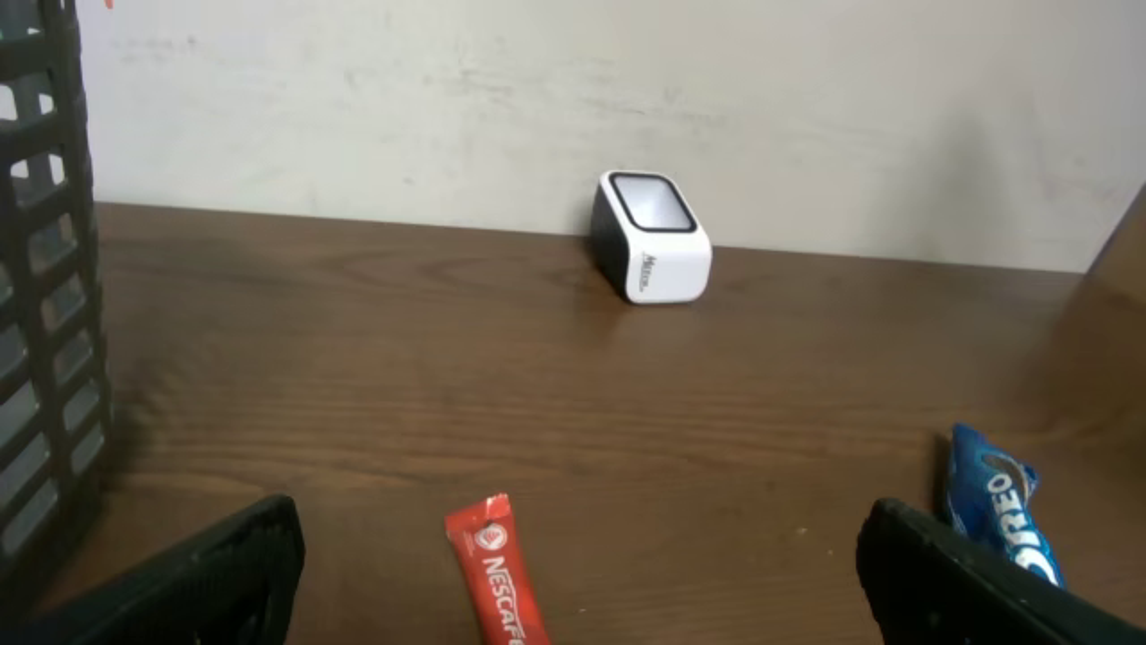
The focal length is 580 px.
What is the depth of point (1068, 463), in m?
0.45
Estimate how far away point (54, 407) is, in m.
0.20
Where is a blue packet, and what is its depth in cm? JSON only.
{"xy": [992, 482], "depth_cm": 32.6}
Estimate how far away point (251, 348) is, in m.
0.39
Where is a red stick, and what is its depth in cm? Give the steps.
Pixel: (478, 527)
Opposite edges: (468, 585), (523, 569)
Span in pixels = √((523 - 468)² + (585 - 569)²) = 57 px
True span ≈ 2.6 cm
Depth = focal length · true span / span in pixels = 580 · 2.6 / 57 = 26.5 cm
